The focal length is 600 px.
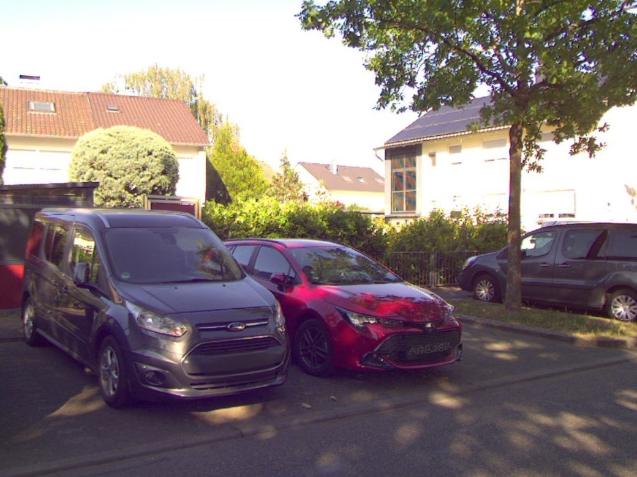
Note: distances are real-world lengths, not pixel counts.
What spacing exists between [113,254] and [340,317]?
10.8 feet

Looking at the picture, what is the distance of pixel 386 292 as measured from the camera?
6.89 m

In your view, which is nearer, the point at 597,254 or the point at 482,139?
the point at 597,254

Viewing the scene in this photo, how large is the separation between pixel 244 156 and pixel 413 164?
9590mm

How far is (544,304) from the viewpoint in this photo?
39.2 ft

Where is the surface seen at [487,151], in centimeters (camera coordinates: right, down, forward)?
(830, -423, 3201)

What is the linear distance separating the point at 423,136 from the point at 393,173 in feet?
11.2

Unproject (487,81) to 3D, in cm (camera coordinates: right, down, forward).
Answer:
(314, -289, 1208)

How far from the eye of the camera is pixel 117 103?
28850mm

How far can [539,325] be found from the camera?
9997 mm

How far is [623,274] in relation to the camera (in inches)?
461

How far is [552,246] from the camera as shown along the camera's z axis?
41.6 feet

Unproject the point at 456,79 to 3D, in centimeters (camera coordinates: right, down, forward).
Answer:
(252, -288, 1182)

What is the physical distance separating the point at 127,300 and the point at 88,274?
892 millimetres

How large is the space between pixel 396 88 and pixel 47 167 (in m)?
18.0

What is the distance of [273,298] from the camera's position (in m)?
6.02

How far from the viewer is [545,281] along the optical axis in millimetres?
12762

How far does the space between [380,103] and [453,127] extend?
66.9 ft

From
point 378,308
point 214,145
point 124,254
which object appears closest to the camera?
point 378,308

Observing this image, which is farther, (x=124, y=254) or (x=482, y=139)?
(x=482, y=139)

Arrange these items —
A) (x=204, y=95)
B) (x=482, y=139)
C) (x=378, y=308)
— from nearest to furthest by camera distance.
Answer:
(x=378, y=308) → (x=482, y=139) → (x=204, y=95)

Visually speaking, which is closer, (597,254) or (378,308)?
(378,308)

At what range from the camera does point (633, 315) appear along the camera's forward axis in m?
11.5
